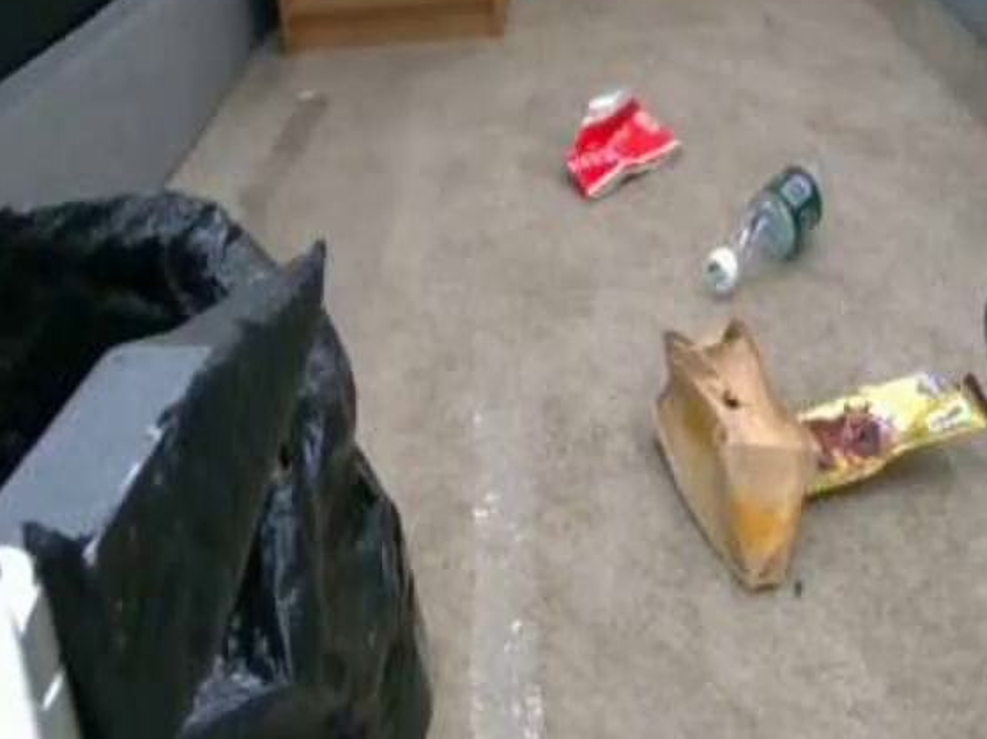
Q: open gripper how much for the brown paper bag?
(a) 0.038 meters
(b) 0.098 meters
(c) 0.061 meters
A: b
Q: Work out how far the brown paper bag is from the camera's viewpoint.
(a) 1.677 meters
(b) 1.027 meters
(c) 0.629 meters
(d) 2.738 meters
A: c
